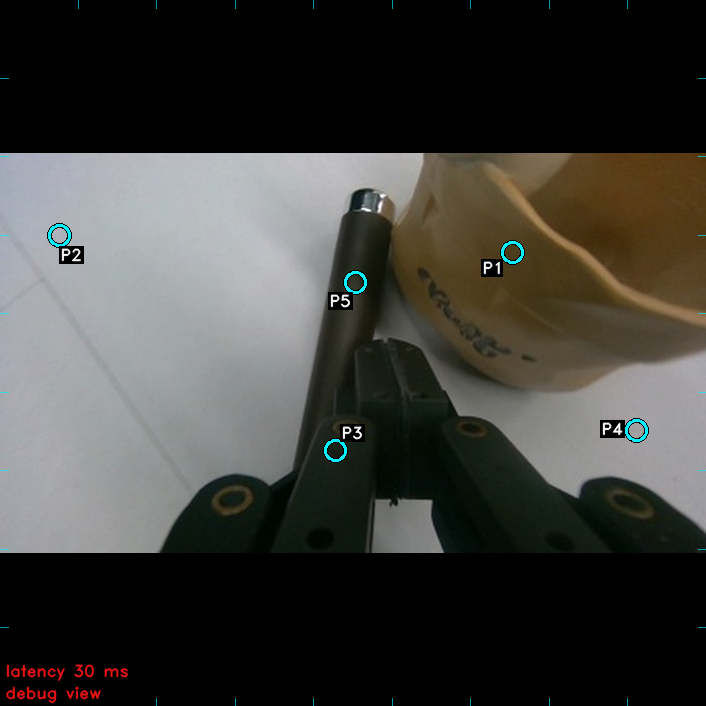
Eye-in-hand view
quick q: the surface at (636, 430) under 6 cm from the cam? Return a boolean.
False
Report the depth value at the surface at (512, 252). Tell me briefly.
The z-distance from the camera to the surface at (512, 252) is 6.5 cm.
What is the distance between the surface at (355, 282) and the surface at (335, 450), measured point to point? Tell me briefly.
The 3D distance between the surface at (355, 282) and the surface at (335, 450) comes to 7.4 cm.
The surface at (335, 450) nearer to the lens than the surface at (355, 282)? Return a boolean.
True
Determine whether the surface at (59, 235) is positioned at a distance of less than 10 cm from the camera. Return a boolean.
False
